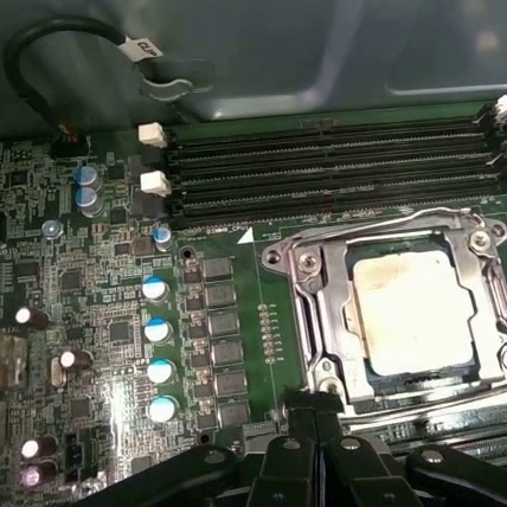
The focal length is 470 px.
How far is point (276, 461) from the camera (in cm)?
10.2
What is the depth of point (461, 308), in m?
0.177
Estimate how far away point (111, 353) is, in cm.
16.8
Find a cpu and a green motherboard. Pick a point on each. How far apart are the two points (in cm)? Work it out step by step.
Cpu: at (418, 309), depth: about 17.5 cm
Green motherboard: at (97, 180), depth: about 18.3 cm
Gap in the image plane: about 13.2 cm
Depth gap = 18.3 - 17.5 = 0.8 cm
Total distance = sqrt(gap in the image plane^2 + depth gap^2) = sqrt(13.2^2 + 0.8^2) = 13.2 cm
